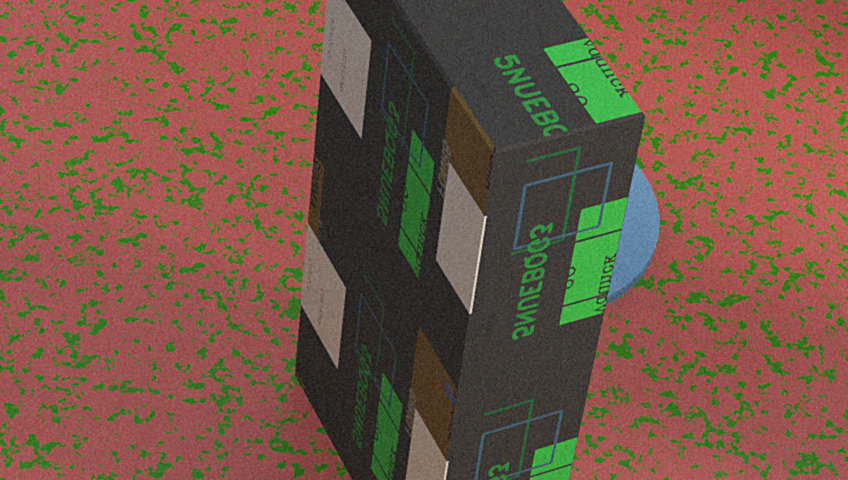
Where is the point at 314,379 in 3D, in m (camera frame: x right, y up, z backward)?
(-0.032, -0.040, -0.742)

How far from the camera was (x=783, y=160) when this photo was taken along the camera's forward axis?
2.770ft

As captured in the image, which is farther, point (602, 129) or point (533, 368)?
point (533, 368)

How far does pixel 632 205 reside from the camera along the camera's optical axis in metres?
0.817

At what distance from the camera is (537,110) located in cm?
59.1

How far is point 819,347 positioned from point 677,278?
49 mm

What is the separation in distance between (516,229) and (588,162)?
0.023 meters

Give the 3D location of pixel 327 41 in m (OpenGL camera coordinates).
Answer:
(-0.025, 0.051, -0.663)

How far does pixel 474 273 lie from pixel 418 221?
31 mm

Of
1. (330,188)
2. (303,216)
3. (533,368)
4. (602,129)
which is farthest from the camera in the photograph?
(303,216)

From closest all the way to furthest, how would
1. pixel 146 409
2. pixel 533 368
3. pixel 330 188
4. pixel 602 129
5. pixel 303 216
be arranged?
1. pixel 602 129
2. pixel 533 368
3. pixel 330 188
4. pixel 146 409
5. pixel 303 216

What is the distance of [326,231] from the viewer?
0.700m

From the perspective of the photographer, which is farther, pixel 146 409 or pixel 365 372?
pixel 146 409

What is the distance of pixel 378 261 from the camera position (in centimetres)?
66.8

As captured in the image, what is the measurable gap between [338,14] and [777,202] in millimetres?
230

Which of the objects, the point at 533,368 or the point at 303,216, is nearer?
the point at 533,368

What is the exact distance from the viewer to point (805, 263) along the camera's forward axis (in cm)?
81.2

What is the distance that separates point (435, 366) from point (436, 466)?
0.104ft

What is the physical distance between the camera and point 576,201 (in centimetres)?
60.5

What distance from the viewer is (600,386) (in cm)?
76.7

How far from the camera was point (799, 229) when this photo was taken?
2.698 feet

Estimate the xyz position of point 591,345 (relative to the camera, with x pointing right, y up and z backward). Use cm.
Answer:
(4.2, -2.7, -64.9)

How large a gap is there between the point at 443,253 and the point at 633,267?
18.4 centimetres
